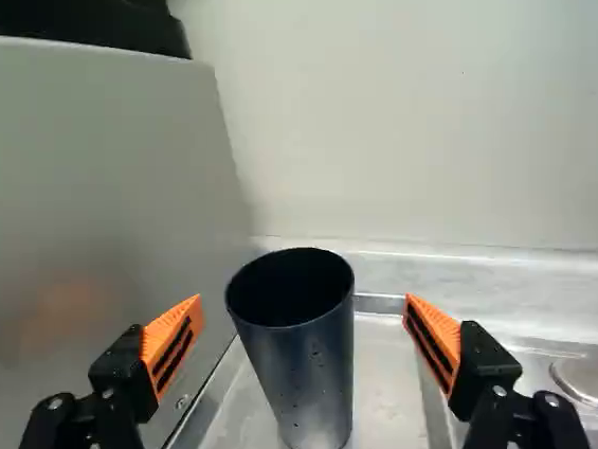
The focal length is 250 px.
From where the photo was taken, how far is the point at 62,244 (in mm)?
146

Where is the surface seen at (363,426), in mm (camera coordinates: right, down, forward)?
(62, 192, 226)

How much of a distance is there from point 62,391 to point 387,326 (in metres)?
0.33

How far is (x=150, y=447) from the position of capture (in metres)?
0.19

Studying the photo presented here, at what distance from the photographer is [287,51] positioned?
30.6 centimetres

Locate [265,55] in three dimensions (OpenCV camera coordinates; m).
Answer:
(-0.040, -0.199, 0.315)

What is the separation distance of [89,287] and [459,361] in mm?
211

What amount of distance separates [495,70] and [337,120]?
6.38 inches

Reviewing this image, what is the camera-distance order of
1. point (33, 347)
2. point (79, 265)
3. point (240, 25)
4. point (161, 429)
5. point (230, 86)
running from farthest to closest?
1. point (230, 86)
2. point (240, 25)
3. point (161, 429)
4. point (79, 265)
5. point (33, 347)

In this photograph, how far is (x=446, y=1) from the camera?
0.25 meters

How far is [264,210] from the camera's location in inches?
15.75

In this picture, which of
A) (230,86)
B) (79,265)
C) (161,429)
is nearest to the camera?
(79,265)

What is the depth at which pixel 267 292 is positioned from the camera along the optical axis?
0.21m

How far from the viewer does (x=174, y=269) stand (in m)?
0.22

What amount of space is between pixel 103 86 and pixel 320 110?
8.66 inches

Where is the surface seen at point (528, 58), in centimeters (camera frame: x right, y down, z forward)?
(21.8, -15.7, 24.4)

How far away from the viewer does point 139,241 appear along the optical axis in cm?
19.1

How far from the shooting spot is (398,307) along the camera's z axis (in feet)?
1.13

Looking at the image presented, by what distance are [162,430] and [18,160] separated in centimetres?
22.6

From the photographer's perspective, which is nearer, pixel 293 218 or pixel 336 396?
pixel 336 396

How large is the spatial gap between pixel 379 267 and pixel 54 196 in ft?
1.08

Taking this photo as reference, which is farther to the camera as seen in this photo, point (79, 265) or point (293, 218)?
point (293, 218)

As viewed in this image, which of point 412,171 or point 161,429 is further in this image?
point 412,171
